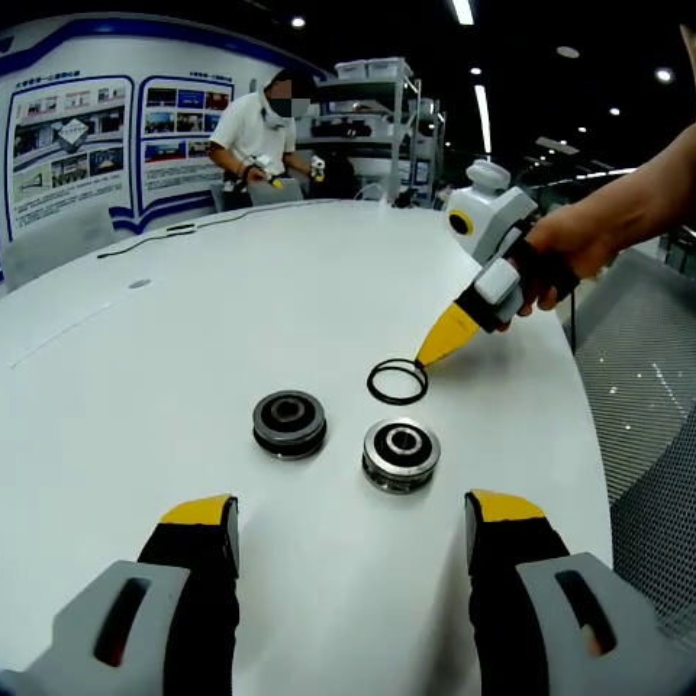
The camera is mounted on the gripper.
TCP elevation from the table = 1 inch.
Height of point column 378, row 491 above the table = 0 inches.
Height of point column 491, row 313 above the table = 2 inches.
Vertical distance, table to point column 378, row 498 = 0 inches.
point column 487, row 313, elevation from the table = 2 inches.
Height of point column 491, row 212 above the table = 5 inches.
